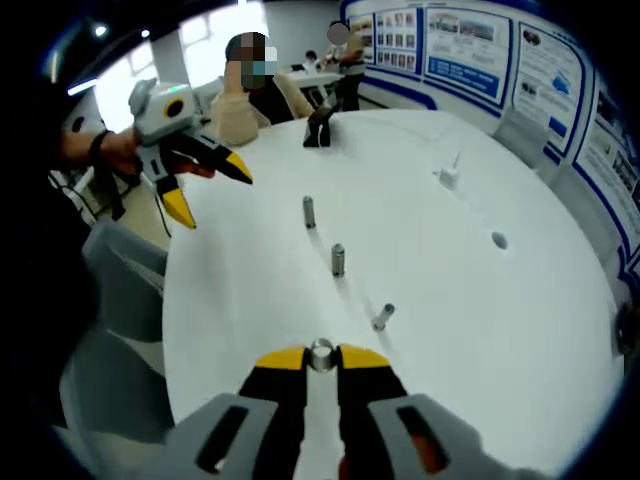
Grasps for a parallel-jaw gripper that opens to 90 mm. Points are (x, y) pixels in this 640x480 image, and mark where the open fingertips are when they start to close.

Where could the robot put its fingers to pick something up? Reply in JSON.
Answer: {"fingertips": [[329, 272], [346, 253]]}

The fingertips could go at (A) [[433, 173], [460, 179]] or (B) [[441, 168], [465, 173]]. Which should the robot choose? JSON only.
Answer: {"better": "B", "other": "misses"}

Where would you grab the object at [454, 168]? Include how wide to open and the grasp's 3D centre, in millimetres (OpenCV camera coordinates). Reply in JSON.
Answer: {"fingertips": [[438, 163], [466, 175]], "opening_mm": 64, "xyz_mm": [266, -161, 353]}

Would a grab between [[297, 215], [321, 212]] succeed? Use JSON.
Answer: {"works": true}

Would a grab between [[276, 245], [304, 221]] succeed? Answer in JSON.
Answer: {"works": false, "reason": "misses"}

